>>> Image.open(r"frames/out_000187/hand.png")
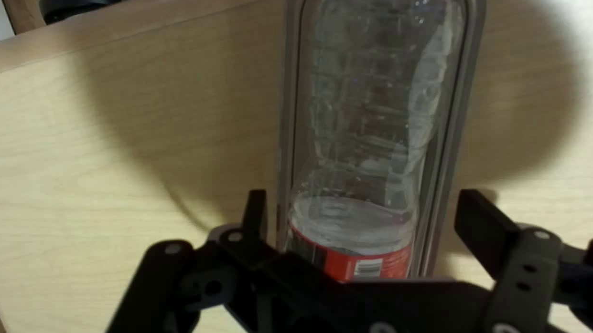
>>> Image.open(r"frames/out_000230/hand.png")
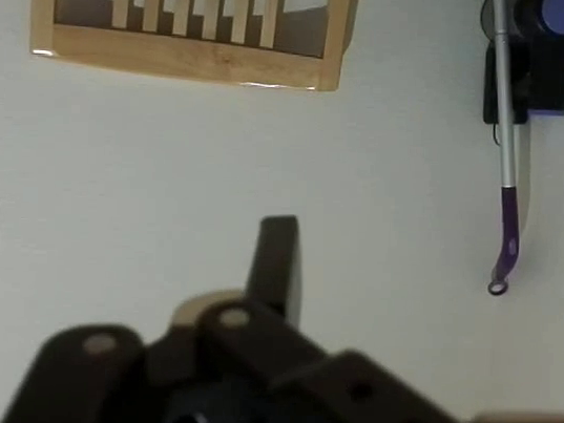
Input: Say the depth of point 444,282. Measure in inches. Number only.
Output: 54.1
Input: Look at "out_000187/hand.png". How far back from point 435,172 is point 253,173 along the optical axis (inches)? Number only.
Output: 3.1
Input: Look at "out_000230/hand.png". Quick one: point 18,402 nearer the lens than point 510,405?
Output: yep
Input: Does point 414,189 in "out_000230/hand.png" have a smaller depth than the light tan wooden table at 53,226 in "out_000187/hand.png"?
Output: nope
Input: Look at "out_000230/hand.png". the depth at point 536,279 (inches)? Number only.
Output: 50.8
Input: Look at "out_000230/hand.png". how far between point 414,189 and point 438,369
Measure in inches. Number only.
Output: 13.4
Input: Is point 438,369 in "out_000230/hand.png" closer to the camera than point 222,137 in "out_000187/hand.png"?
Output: nope
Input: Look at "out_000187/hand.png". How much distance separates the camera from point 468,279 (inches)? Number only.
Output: 8.6
